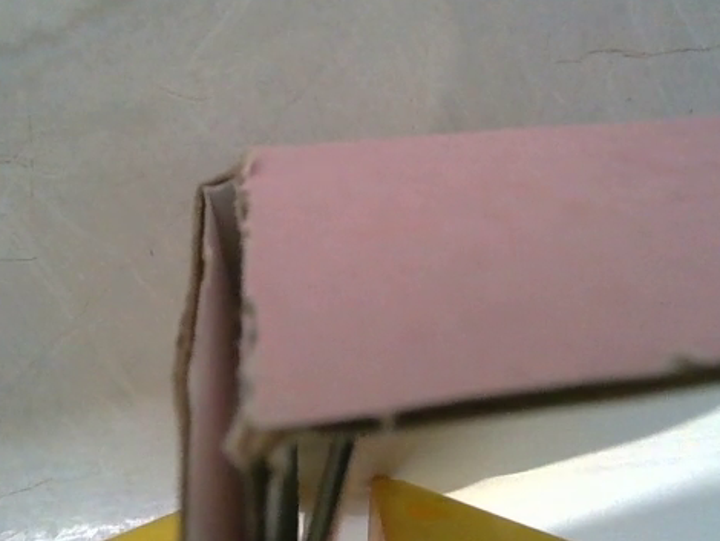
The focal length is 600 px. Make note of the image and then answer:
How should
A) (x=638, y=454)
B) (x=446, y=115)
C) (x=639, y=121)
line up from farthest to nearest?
(x=638, y=454) > (x=639, y=121) > (x=446, y=115)

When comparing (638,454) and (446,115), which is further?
(638,454)

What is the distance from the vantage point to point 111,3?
97 mm

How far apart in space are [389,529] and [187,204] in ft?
0.215

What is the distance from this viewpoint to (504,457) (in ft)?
0.488

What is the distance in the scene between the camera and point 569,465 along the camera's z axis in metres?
0.160

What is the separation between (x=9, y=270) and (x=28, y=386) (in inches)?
0.82

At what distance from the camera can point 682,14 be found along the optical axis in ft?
0.488

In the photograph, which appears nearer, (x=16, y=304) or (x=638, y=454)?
(x=16, y=304)

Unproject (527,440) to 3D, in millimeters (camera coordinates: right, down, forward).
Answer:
(42, 42, 151)

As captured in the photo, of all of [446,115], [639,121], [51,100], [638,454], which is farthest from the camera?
[638,454]

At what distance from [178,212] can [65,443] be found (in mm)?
47

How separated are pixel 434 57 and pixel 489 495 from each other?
0.104 m

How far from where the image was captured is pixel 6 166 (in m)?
0.094

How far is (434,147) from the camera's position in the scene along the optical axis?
12.3 centimetres

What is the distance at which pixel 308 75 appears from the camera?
113 mm

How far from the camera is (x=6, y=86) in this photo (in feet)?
0.303

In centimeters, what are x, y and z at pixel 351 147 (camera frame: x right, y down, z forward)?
(-0.2, -2.3, 11.6)

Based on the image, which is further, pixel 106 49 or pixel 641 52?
pixel 641 52

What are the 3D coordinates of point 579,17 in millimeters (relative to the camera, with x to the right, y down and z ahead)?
(48, -56, 136)

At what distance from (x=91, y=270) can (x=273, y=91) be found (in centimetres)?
4.6

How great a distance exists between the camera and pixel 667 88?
0.495 feet

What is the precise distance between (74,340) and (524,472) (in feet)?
0.367
